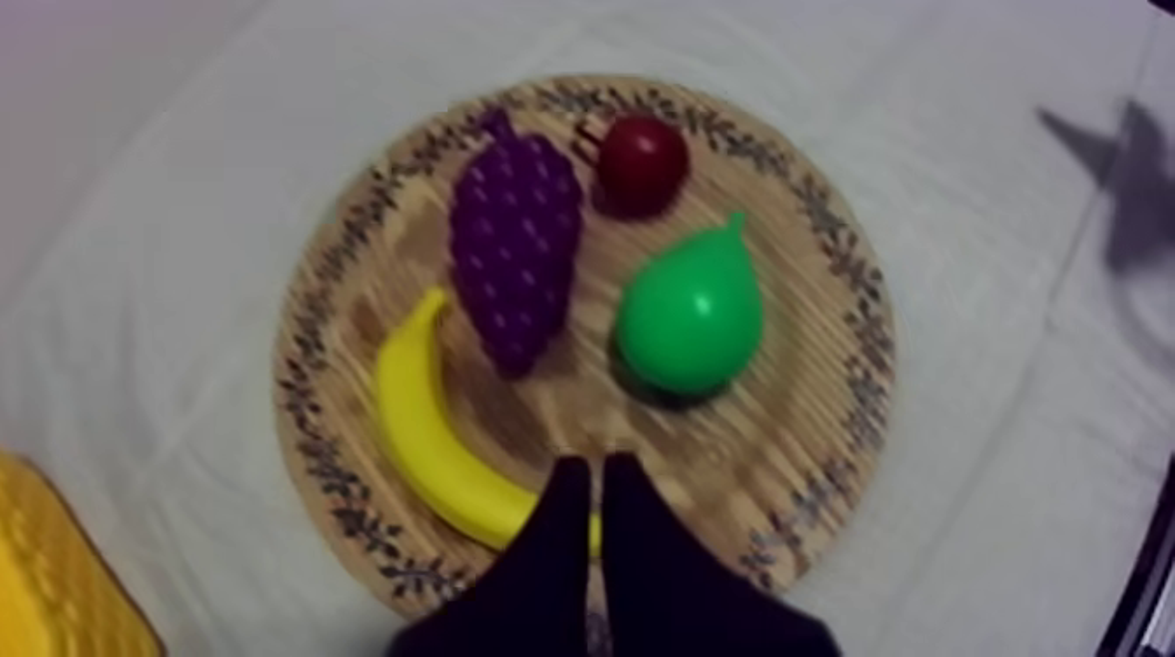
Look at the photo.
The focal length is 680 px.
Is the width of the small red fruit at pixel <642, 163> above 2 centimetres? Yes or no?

yes

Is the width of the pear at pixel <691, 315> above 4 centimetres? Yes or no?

yes

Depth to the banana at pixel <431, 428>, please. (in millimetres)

~301 millimetres

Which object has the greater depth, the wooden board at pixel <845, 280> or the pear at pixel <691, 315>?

the wooden board

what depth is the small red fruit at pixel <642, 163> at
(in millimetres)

~335 millimetres

